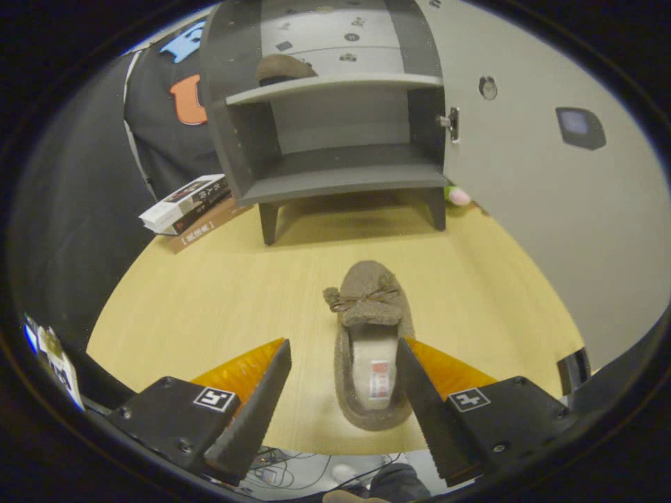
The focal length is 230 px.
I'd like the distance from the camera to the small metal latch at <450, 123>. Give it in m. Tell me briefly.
Maybe 0.239 m.

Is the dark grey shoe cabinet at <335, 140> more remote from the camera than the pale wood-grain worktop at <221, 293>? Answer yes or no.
yes

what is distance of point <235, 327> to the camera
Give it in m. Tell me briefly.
Its depth is about 0.296 m.

